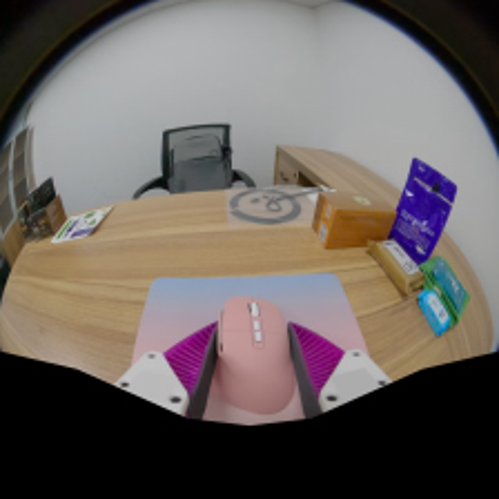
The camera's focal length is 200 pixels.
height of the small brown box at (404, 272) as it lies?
31 millimeters
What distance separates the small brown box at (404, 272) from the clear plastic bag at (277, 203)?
306 millimeters
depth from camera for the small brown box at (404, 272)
229 millimeters
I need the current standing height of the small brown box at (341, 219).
77 millimeters
